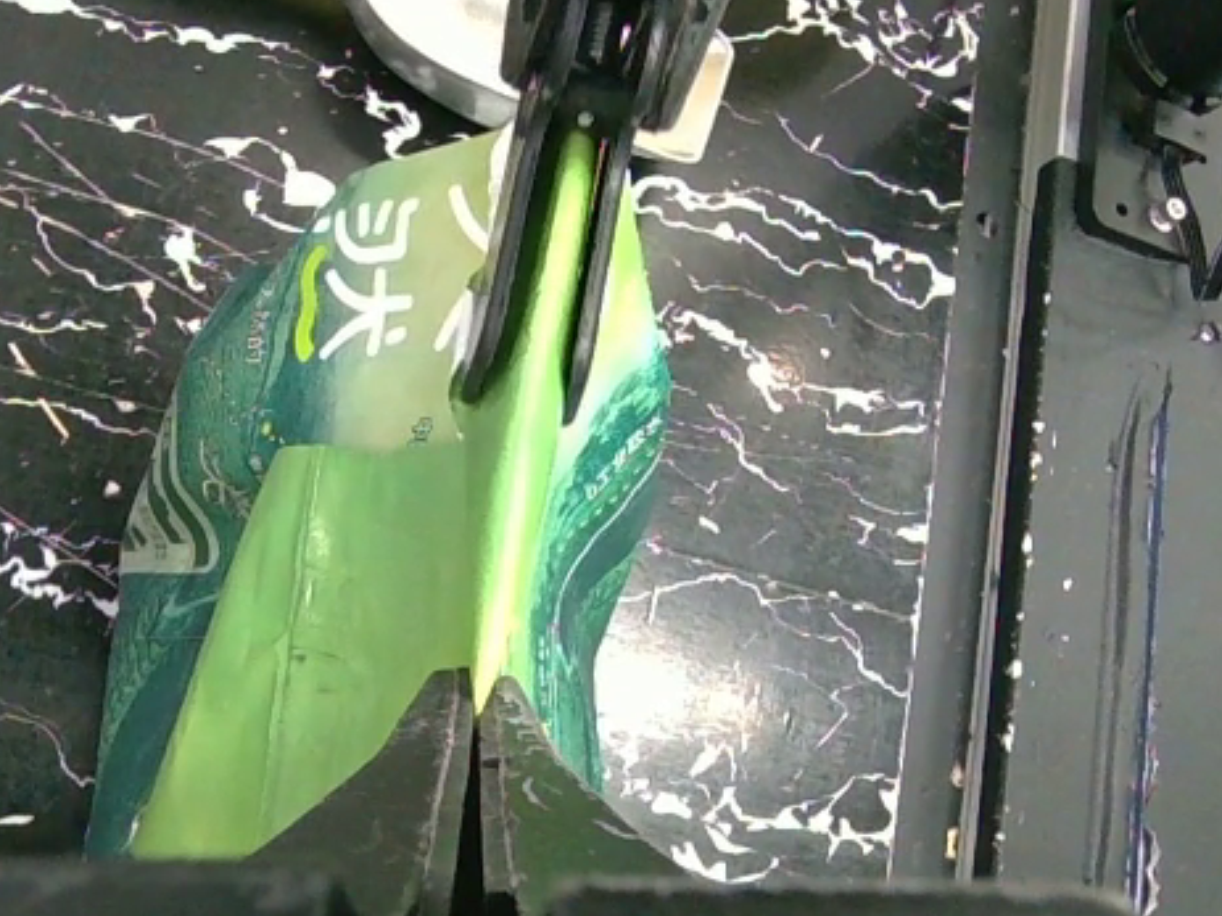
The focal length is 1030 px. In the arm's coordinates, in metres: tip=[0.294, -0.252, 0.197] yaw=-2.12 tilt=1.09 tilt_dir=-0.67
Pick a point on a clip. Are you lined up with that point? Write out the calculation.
Clip: pixel (523, 270)
Going straight down, the gripper lands at: (339, 748)
Offset right in the image ≈ 0.003 m
Offset up in the image ≈ 0.063 m
Image right, in the arm's axes = (cos(yaw), sin(yaw)) = (cos(-2.12), sin(-2.12)) = (-0.522, -0.853)
Image up, in the arm's axes = (-sin(yaw), cos(yaw)) = (0.853, -0.522)
Move = offset right × image right + offset up × image up = 0.003 × (-0.522, -0.853) + 0.063 × (0.853, -0.522) = (0.052, -0.035) m
Goal = tip + move = (0.294, -0.252) + (0.052, -0.035) = (0.346, -0.287) m
Length of the move = √(0.052² + (-0.035)²) = 0.063 m
Lined up (within 0.02 m)? 0.063 ≥ 0.02, so no
